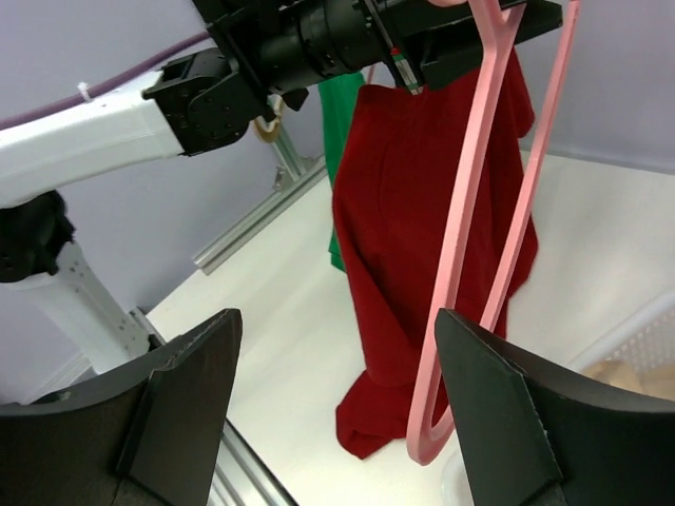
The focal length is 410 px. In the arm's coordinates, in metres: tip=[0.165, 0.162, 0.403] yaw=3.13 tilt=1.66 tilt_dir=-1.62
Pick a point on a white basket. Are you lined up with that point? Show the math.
White basket: pixel (643, 342)
Where the gripper would land if lowered vertically: below the image
Error right in the image ≈ 0.205 m
Error up in the image ≈ 0.136 m
Image right, in the arm's axes = (cos(yaw), sin(yaw)) = (cos(3.13), sin(3.13)) = (-1.000, 0.012)
Image up, in the arm's axes = (-sin(yaw), cos(yaw)) = (-0.012, -1.000)
Move = error right × image right + error up × image up = 0.205 × (-1.000, 0.012) + 0.136 × (-0.012, -1.000) = (-0.207, -0.134) m
New position = tip + move = (0.165, 0.162) + (-0.207, -0.134) = (-0.042, 0.028) m
Distance to move = √((-0.207)² + (-0.134)²) = 0.247 m
Lined up (within 0.02 m)? 0.247 ≥ 0.02, so no
